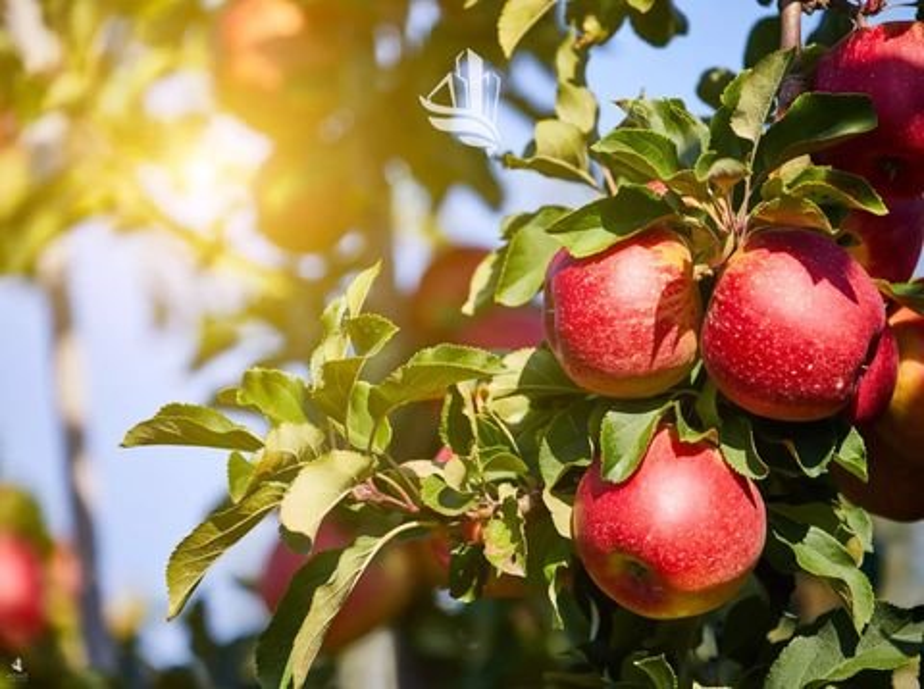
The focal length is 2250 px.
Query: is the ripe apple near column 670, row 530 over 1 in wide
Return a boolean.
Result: True
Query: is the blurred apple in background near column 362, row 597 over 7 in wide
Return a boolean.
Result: False
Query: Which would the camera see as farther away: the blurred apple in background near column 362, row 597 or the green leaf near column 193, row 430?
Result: blurred apple in background
